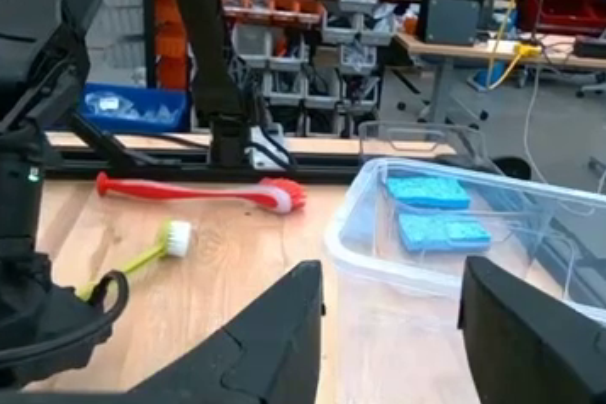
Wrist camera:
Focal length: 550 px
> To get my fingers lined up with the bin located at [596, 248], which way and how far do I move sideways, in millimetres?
right by 218
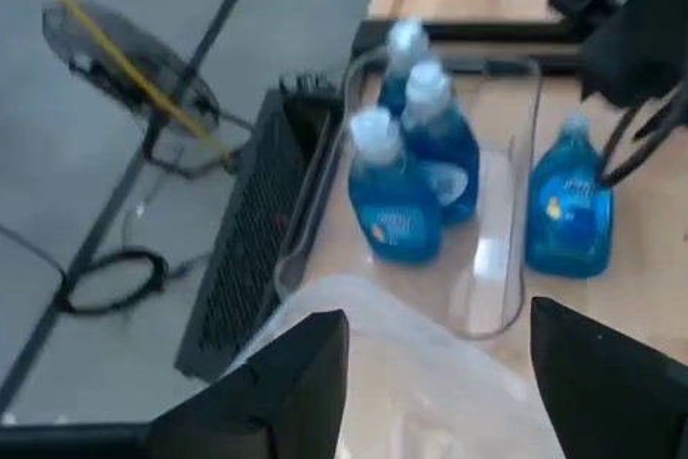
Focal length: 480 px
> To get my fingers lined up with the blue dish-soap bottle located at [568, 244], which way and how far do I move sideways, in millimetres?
right by 134
